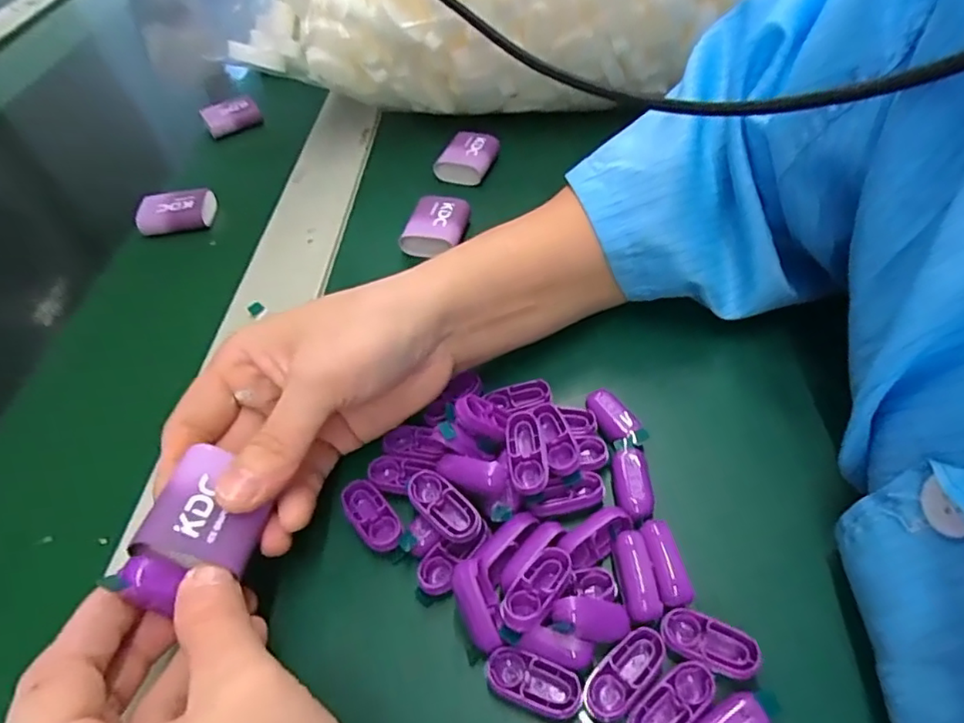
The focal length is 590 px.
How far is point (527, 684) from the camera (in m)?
0.199
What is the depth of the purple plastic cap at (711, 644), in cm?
21.0
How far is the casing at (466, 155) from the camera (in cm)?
41.6
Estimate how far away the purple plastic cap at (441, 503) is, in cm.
23.3
